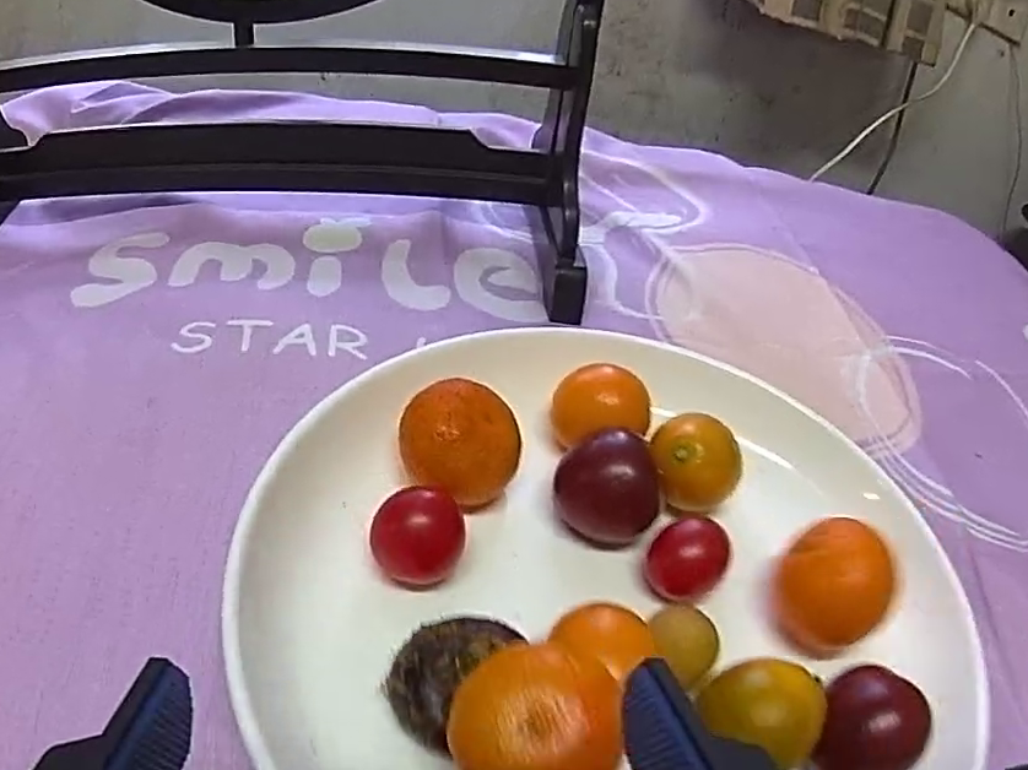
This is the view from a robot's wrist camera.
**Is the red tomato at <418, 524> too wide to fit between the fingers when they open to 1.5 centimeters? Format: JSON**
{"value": true}

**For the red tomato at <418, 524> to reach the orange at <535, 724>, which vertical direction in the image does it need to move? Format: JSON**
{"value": "down"}

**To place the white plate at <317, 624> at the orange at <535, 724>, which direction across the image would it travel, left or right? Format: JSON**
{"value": "right"}

